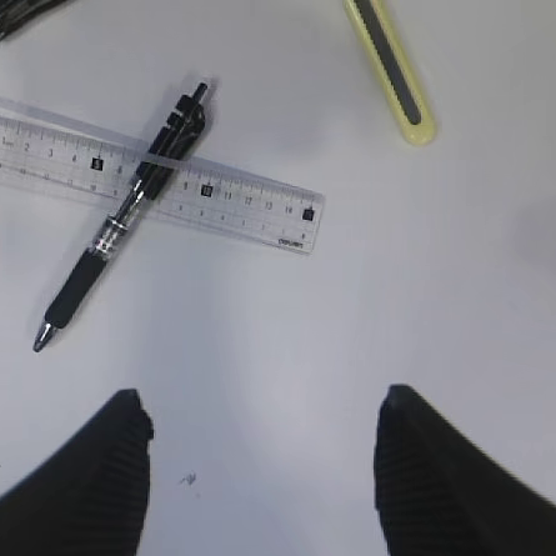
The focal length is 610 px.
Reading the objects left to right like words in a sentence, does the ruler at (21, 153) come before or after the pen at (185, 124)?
before
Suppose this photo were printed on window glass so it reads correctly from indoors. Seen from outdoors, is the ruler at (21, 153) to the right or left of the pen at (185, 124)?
right
